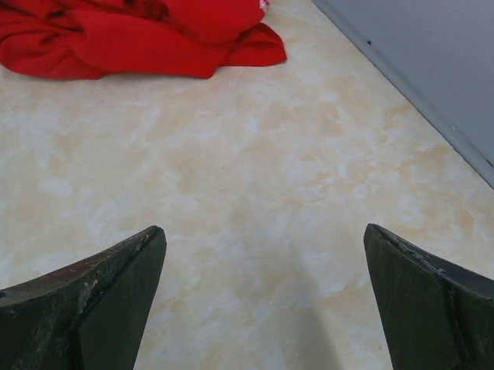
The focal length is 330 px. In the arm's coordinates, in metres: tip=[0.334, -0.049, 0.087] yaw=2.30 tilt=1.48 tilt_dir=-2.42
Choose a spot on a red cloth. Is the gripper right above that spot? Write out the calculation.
Red cloth: at (52, 38)
Where the gripper would land: (263, 286)
Error right in the picture ≈ -0.175 m
Error up in the picture ≈ 0.186 m
Picture right, in the arm's axes = (cos(yaw), sin(yaw)) = (cos(2.30), sin(2.30)) = (-0.666, 0.746)
Picture up, in the arm's axes = (-sin(yaw), cos(yaw)) = (-0.746, -0.666)
Move = error right × picture right + error up × picture up = -0.175 × (-0.666, 0.746) + 0.186 × (-0.746, -0.666) = (-0.022, -0.254) m
Target = tip + move = (0.334, -0.049) + (-0.022, -0.254) = (0.312, -0.303) m
Length of the move = √((-0.022)² + (-0.254)²) = 0.255 m
Lined up (within 0.02 m)? 0.255 ≥ 0.02, so no
